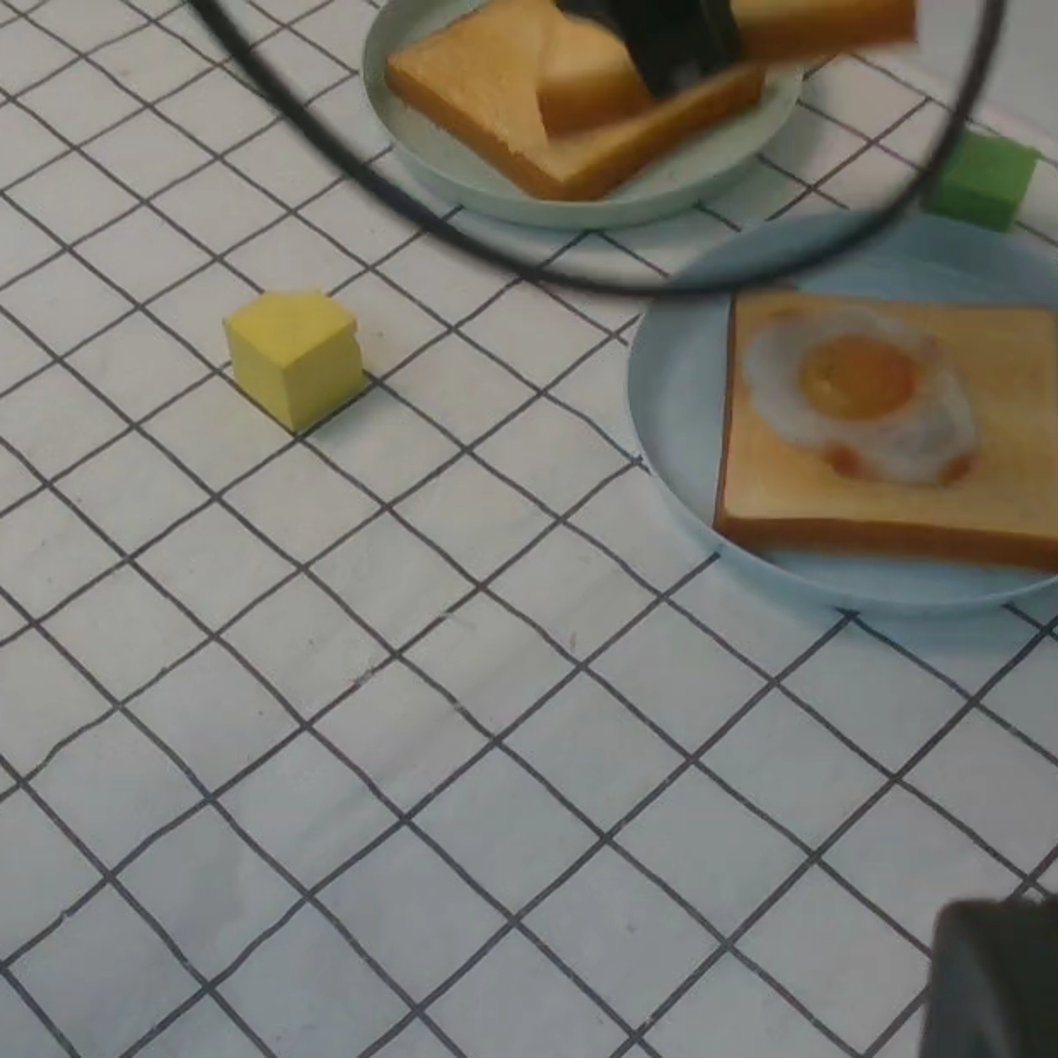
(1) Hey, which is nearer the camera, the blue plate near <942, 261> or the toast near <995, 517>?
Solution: The toast is nearer.
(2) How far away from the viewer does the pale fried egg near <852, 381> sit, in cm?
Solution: It's 54.3 cm away.
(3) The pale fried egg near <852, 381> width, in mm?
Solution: roughly 87 mm
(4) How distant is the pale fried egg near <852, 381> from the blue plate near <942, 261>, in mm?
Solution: Around 94 mm, point to point.
